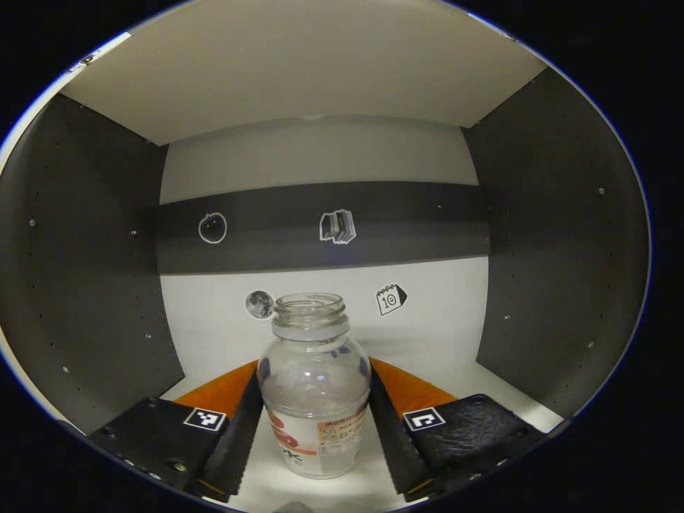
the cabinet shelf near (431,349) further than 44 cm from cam No
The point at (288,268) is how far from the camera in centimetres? 26.5 cm
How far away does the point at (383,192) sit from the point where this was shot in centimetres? 27.1 cm
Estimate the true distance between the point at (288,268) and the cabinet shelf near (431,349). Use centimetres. 23.7 cm
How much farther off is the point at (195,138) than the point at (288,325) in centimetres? 13.7 cm
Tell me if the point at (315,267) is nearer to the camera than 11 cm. No
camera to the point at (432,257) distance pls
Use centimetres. 28.1 cm
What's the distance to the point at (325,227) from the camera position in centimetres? 26.5 cm
